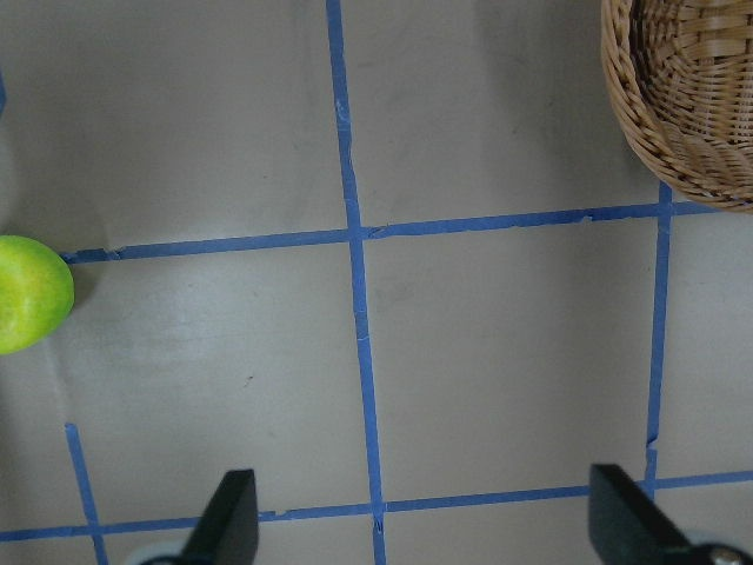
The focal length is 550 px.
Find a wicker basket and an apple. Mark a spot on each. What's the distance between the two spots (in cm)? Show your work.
Wicker basket: at (675, 55), depth: about 37.7 cm
Apple: at (35, 277), depth: about 36.4 cm
Offset in the image plane: about 46.1 cm
Depth offset = 37.7 - 36.4 = 1.3 cm
Total distance = sqrt(offset in the image plane^2 + depth offset^2) = sqrt(46.1^2 + 1.3^2) = 46.1 cm
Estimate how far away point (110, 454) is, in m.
0.46
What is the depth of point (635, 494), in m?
0.13
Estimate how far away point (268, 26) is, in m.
0.38
